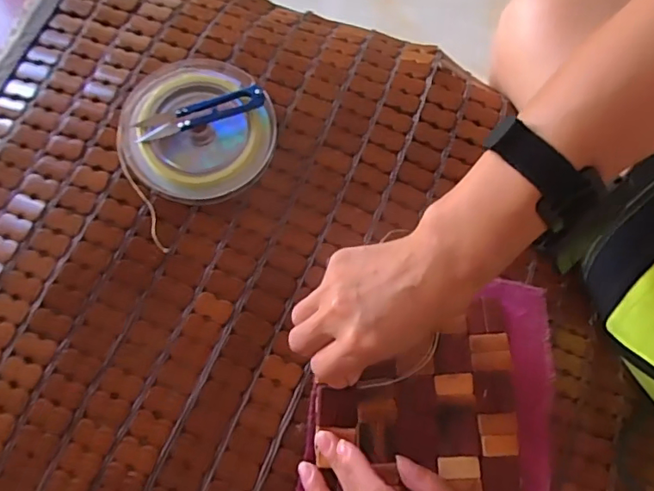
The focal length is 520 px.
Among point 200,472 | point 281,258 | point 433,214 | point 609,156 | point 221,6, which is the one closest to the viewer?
point 609,156

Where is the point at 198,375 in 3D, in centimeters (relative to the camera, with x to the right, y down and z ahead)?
(-9.1, 9.2, 37.0)

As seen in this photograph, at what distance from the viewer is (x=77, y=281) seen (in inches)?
14.98

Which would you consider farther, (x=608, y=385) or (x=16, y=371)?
(x=608, y=385)

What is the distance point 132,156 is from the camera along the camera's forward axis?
39.8 cm

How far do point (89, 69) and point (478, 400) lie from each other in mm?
402

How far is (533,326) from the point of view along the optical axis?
0.397 metres

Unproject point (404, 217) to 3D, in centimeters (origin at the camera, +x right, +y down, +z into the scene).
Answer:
(6.2, -2.2, 41.2)

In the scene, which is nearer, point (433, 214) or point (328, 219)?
point (433, 214)

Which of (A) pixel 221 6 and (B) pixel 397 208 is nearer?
(B) pixel 397 208

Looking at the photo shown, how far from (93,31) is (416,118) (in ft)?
0.940

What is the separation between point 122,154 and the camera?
1.323 feet

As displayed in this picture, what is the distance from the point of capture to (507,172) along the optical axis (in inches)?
11.44

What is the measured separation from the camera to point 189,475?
1.146 feet

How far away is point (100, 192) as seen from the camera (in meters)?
0.399

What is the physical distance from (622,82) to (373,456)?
0.891 feet

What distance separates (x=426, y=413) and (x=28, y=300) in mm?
295

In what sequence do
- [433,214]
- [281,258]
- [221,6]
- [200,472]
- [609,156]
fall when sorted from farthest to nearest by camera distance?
[221,6] > [281,258] > [200,472] > [433,214] > [609,156]

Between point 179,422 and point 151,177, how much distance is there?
17.9 centimetres

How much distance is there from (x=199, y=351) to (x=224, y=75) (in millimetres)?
218

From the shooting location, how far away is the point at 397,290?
30.6cm

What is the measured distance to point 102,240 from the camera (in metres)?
0.389

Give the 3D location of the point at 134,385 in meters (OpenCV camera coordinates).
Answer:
(-0.135, 0.098, 0.366)
